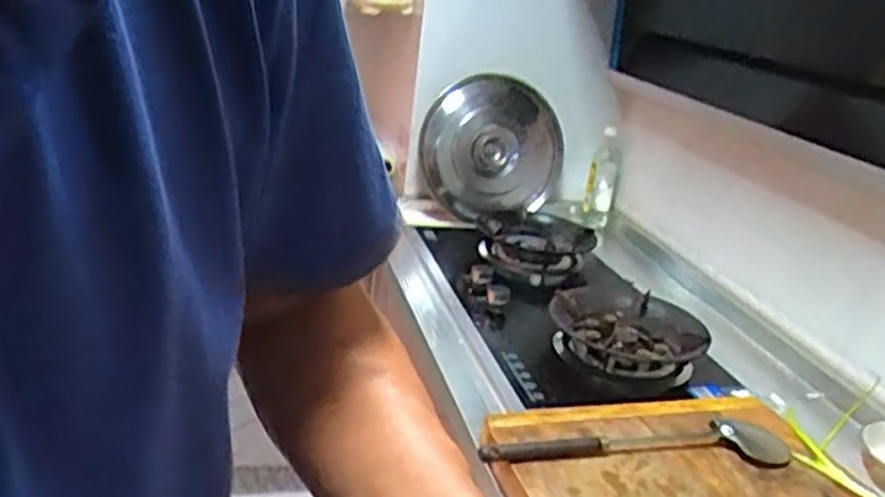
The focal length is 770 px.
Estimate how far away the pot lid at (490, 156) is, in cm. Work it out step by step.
Edge pixels: (475, 74), (475, 221)
Real size across the view ≈ 32.2 cm
Size in the image = 221 - 74 = 147 px
Depth = focal length · real size / size in the image = 770 · 32.2 / 147 = 168.7 cm
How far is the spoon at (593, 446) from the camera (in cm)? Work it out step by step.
Edge pixels: (480, 448), (792, 452)
Real size across the view ≈ 36.9 cm
Size in the image = √((792 - 480)² + (452 - 448)²) = 312 px
Depth = focal length · real size / size in the image = 770 · 36.9 / 312 = 91.1 cm
